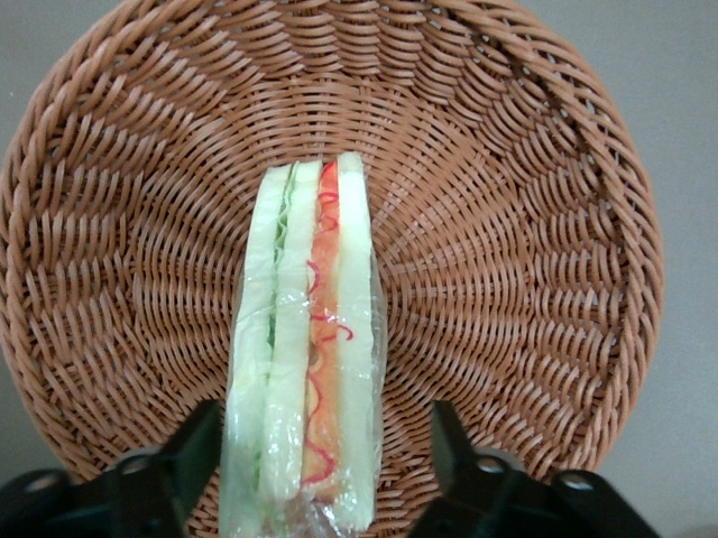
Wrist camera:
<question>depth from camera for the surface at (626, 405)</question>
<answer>Close to 19 cm.</answer>
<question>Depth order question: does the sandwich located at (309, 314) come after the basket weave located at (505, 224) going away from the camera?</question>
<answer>No.</answer>
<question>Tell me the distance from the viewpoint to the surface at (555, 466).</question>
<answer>Looks like 20 cm.</answer>
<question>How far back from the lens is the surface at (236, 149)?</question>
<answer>Looks like 22 cm.</answer>
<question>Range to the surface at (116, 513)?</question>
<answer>About 9 cm from the camera.</answer>
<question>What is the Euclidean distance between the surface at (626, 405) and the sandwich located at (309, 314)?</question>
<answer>Straight line: 15 cm.</answer>
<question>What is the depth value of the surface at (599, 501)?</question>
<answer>I'd say 9 cm.</answer>
